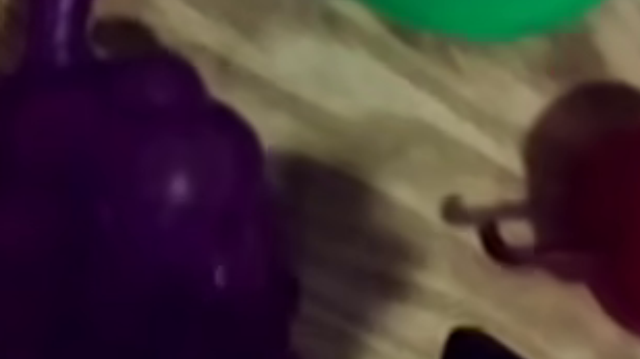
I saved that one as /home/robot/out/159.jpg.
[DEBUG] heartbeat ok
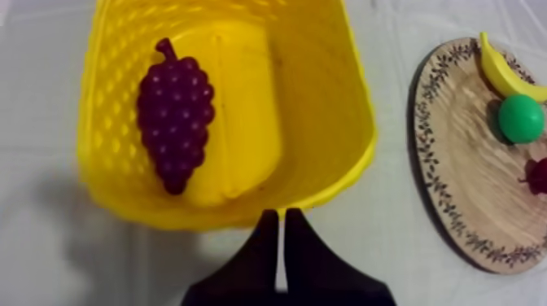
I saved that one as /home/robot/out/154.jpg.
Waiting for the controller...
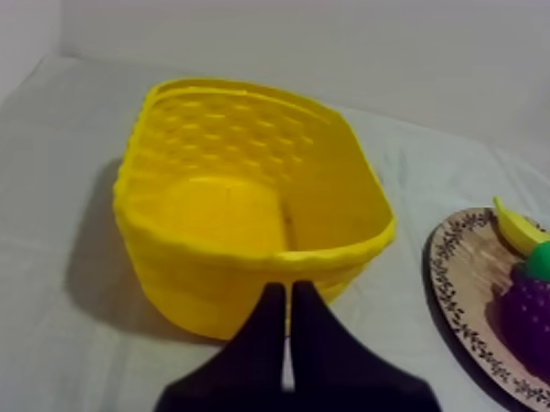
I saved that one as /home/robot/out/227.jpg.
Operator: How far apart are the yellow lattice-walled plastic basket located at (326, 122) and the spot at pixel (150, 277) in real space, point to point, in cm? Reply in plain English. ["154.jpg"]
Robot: Close to 20.7 cm.
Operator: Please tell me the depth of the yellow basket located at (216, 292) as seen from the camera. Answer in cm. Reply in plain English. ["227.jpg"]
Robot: Maybe 25.4 cm.
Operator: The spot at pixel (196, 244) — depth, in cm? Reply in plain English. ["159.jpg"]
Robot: The camera is 12.3 cm from the spot at pixel (196, 244).
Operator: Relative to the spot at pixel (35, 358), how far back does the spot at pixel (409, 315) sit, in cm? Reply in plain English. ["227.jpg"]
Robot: Depth difference is 11.9 cm.
